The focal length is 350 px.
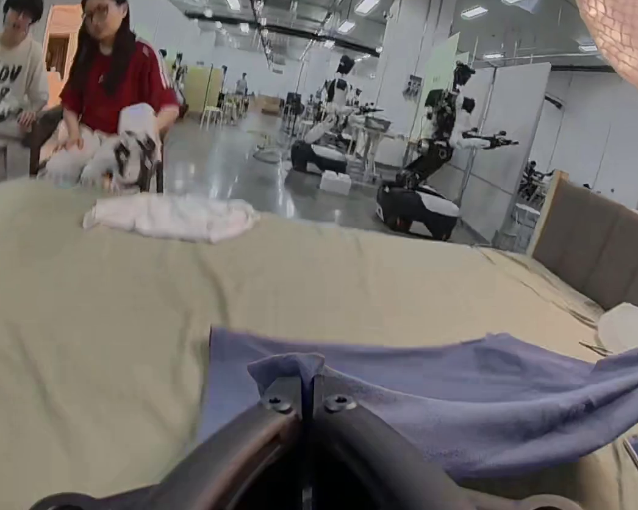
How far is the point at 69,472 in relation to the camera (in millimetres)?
229

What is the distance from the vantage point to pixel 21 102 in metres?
1.18

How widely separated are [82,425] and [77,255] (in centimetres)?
39.6

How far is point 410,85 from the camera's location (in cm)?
540.2

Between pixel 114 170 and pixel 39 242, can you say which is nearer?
pixel 39 242

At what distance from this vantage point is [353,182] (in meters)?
3.92

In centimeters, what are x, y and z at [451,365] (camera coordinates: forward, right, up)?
(51.9, 21.3, -18.1)

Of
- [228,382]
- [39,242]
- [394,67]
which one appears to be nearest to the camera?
[228,382]

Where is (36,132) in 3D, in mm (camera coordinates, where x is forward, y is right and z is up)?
(1085, -1204, 500)

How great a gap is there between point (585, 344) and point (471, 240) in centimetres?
255.0

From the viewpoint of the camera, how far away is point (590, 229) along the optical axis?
98.8cm

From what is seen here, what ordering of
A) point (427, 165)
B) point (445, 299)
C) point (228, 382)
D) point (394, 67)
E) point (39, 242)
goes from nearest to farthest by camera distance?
point (228, 382) < point (39, 242) < point (445, 299) < point (427, 165) < point (394, 67)

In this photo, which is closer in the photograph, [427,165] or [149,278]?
[149,278]

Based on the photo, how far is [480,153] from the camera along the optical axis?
329.1cm

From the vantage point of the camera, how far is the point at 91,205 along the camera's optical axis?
773 mm

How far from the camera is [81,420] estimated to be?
11.28 inches

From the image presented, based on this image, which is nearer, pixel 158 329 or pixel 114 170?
pixel 158 329

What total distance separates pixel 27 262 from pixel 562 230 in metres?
1.61

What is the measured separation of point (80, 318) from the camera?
422 mm

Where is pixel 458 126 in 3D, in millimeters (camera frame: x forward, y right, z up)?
(2507, 1133, 1012)

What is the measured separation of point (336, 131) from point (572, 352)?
4.00 m

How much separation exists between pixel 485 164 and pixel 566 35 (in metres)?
6.25

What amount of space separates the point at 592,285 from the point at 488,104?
9.504 feet
